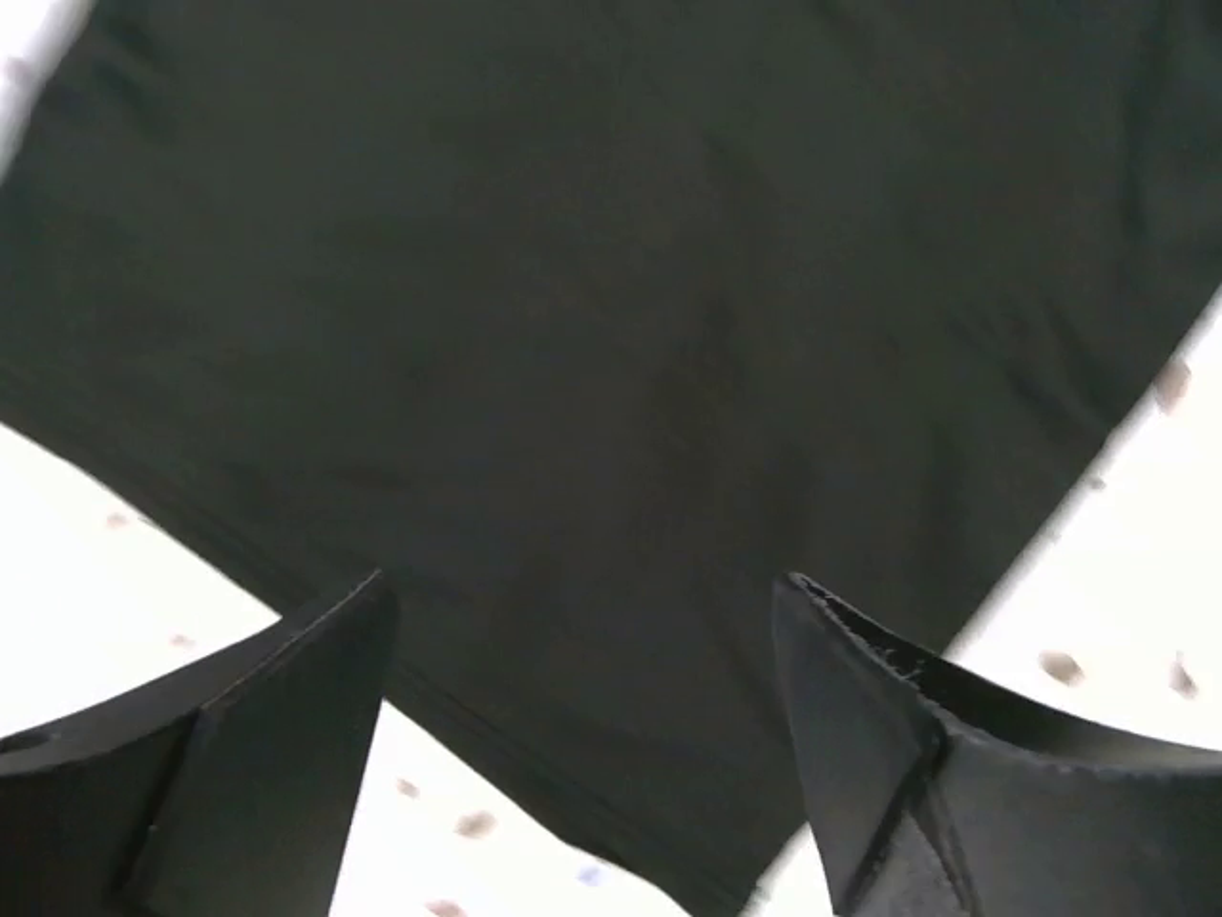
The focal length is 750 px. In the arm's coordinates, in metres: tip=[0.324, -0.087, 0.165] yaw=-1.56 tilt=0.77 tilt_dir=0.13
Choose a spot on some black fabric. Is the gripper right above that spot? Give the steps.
Black fabric: pixel (587, 316)
Where the gripper would land: (642, 494)
Offset right in the picture ≈ -0.022 m
Offset up in the picture ≈ 0.070 m
Picture right, in the arm's axes = (cos(yaw), sin(yaw)) = (cos(-1.56), sin(-1.56)) = (0.011, -1.000)
Picture up, in the arm's axes = (-sin(yaw), cos(yaw)) = (1.000, 0.011)
Move = offset right × picture right + offset up × picture up = -0.022 × (0.011, -1.000) + 0.070 × (1.000, 0.011) = (0.070, 0.023) m
New position = tip + move = (0.324, -0.087) + (0.070, 0.023) = (0.394, -0.064) m
Distance to move = √(0.070² + 0.023²) = 0.074 m
Lined up (within 0.02 m)? 0.074 ≥ 0.02, so no
